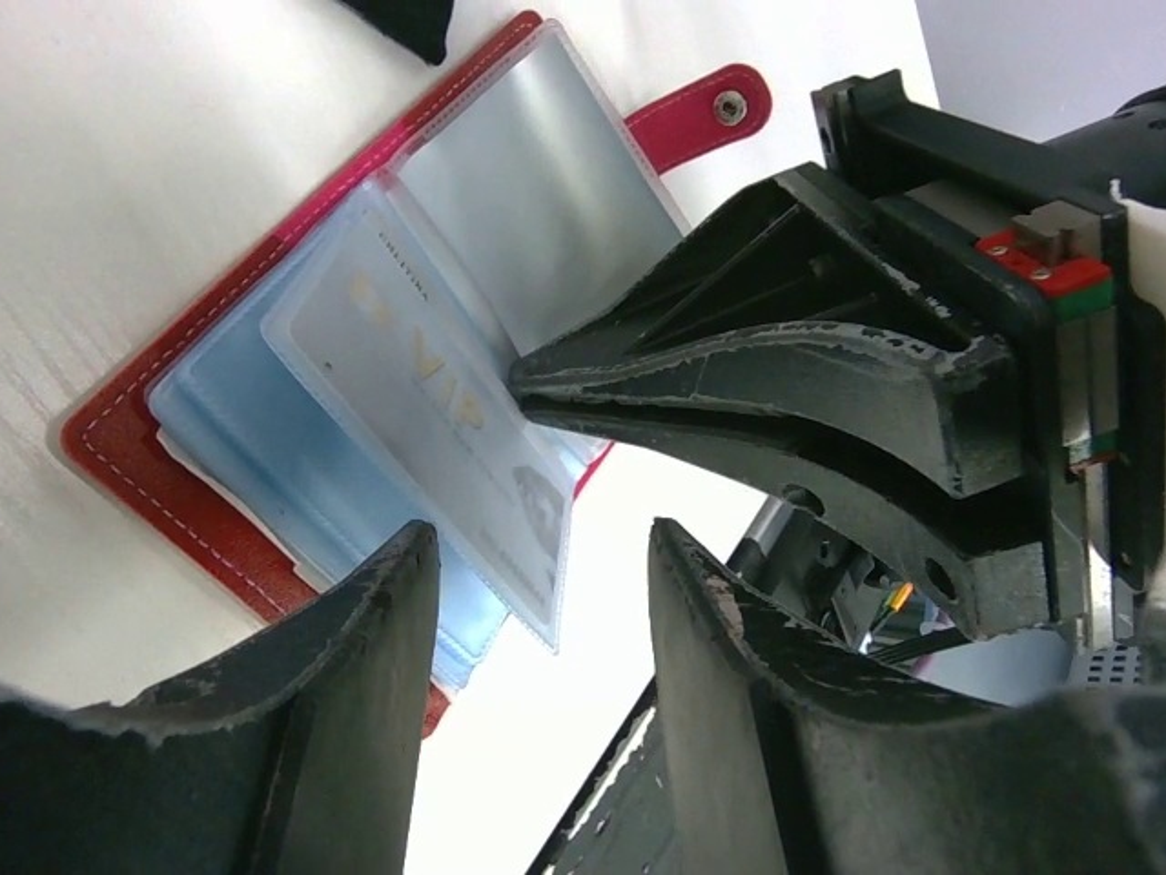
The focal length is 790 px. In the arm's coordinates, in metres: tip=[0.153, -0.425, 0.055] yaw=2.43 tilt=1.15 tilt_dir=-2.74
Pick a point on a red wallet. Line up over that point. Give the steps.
Red wallet: at (713, 113)
Spot straight below the gripper: (401, 532)
Gap right in the image ≈ 0.074 m
Gap up in the image ≈ 0.112 m
Image right, in the arm's axes = (cos(yaw), sin(yaw)) = (cos(2.43), sin(2.43)) = (-0.757, 0.653)
Image up, in the arm's axes = (-sin(yaw), cos(yaw)) = (-0.653, -0.757)
Move = gap right × image right + gap up × image up = 0.074 × (-0.757, 0.653) + 0.112 × (-0.653, -0.757) = (-0.129, -0.036) m
Goal = tip + move = (0.153, -0.425) + (-0.129, -0.036) = (0.024, -0.461) m
Length of the move = √((-0.129)² + (-0.036)²) = 0.134 m
Lined up before moving (within 0.02 m)? 0.134 ≥ 0.02, so no
